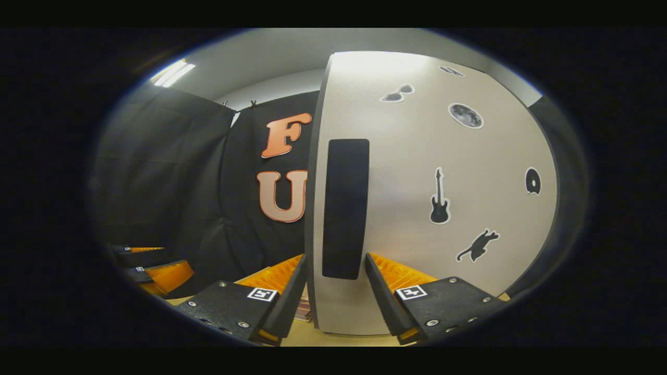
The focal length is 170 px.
The spot at (280, 113) has a depth from the camera of 953 mm.
Along the camera's viewing axis, the spot at (227, 152) is 898 mm out.
Seen from the camera, the spot at (264, 103) lies at a depth of 1018 mm.
The spot at (212, 129) lies at roughly 798 mm from the camera.
Seen from the camera, the spot at (295, 185) lies at a depth of 860 mm.
The spot at (280, 93) is farther from the camera than the spot at (252, 135) by 354 mm.
